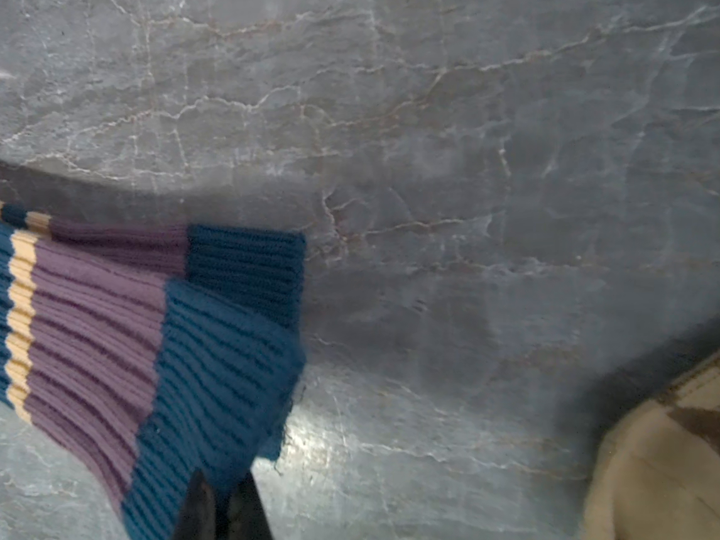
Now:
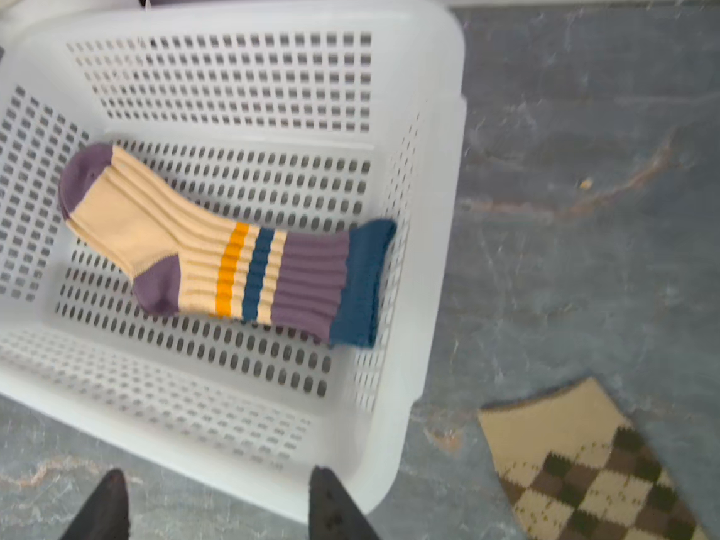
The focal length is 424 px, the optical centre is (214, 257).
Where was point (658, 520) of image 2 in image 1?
out of view
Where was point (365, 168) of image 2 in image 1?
out of view
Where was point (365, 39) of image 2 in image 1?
out of view
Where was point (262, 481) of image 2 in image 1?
out of view
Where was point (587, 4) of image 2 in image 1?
out of view
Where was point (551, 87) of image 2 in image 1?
out of view
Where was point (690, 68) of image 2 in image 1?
out of view
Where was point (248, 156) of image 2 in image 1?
out of view
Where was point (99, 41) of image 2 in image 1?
out of view
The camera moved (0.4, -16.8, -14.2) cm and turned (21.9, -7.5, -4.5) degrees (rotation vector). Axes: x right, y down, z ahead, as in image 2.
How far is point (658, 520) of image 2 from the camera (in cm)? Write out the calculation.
In image 1: out of view, so can't triangulate
Estimated depth ≈ 22.2 cm
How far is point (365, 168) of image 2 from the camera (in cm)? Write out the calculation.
In image 1: out of view, so can't triangulate
Estimated depth ≈ 33.0 cm
